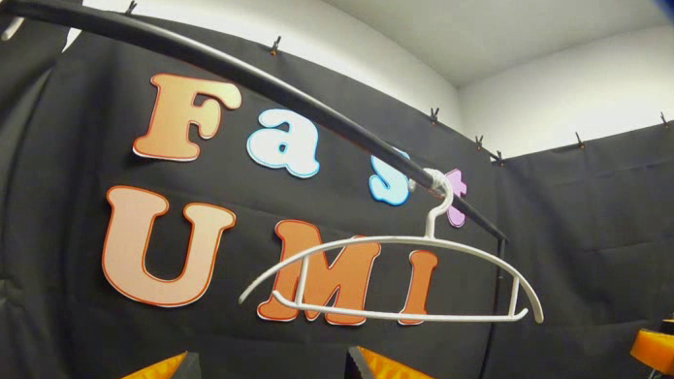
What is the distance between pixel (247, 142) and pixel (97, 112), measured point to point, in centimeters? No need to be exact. About 42 cm
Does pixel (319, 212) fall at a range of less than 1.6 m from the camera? Yes
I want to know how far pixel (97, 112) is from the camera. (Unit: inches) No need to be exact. About 24 in
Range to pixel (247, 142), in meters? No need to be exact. About 0.79 m
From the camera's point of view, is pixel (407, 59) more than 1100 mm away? Yes
